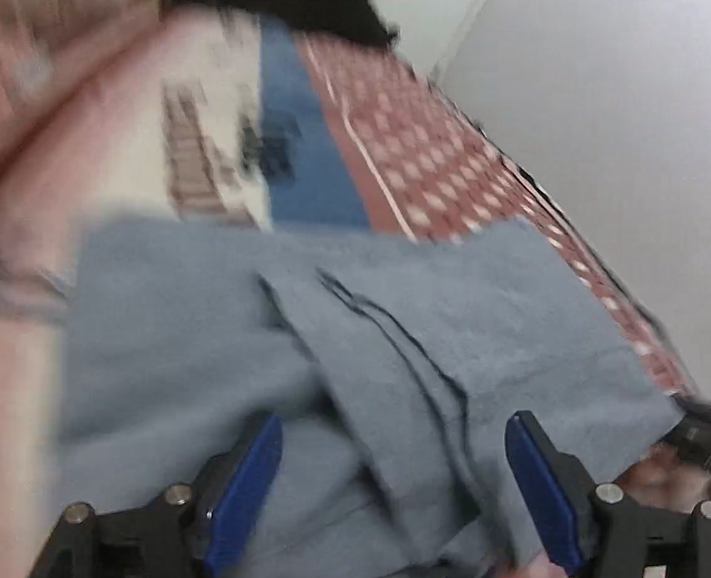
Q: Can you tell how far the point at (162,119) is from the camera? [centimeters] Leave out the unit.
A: 33.1
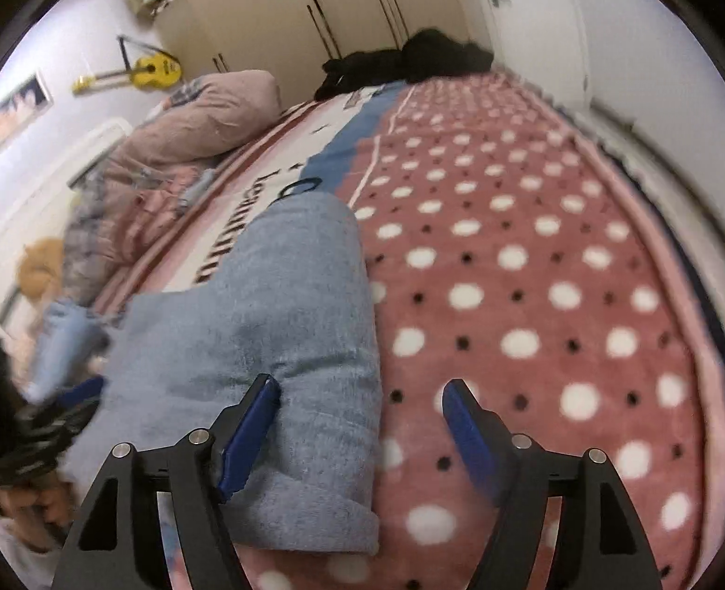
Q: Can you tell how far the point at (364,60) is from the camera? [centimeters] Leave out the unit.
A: 75.3
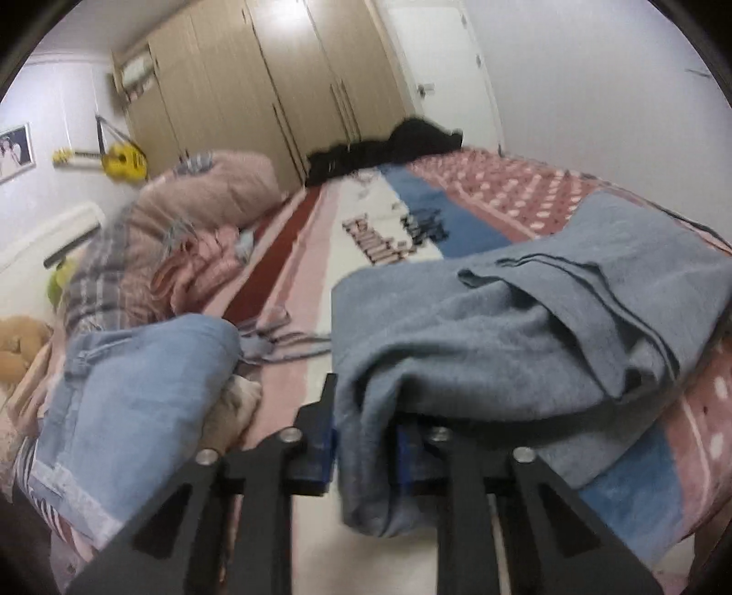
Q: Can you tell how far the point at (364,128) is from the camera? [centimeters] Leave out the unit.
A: 171.9
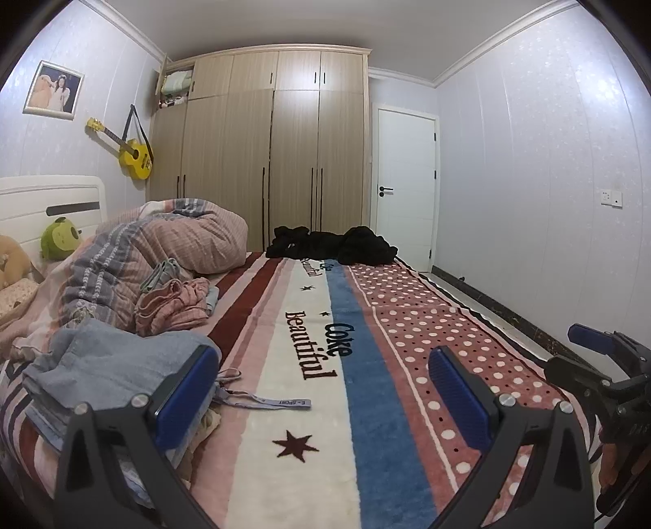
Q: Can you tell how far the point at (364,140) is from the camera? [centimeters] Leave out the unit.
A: 200.8
